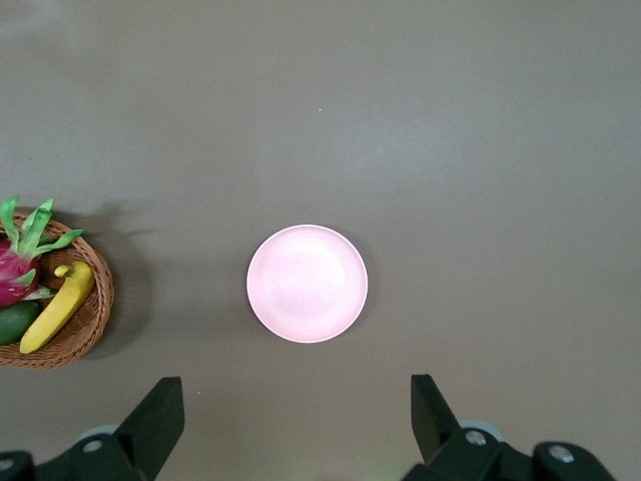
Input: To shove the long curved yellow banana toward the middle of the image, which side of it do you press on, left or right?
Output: left
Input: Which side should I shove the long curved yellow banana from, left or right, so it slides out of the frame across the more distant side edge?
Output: left
